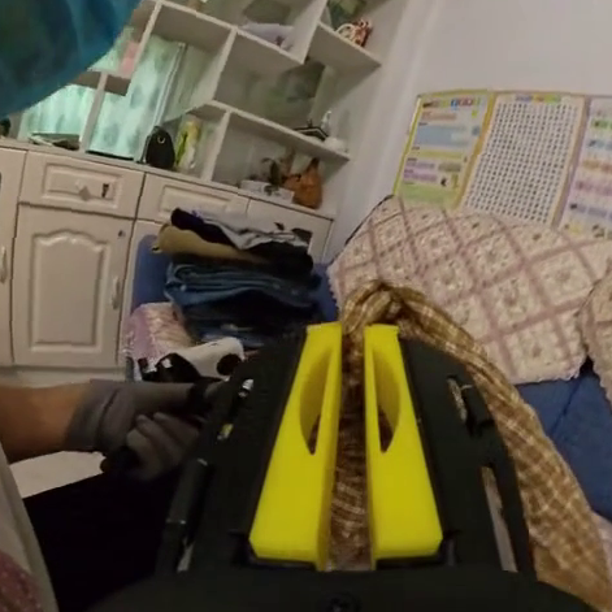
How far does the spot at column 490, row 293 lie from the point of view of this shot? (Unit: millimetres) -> approximately 1046mm
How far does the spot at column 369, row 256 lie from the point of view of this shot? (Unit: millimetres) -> approximately 1504mm
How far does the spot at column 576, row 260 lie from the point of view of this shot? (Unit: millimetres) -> approximately 907mm
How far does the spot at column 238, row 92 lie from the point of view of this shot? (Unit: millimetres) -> approximately 2242mm
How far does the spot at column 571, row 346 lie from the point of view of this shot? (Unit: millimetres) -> approximately 841mm
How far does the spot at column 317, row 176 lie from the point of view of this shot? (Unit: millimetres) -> approximately 2197mm
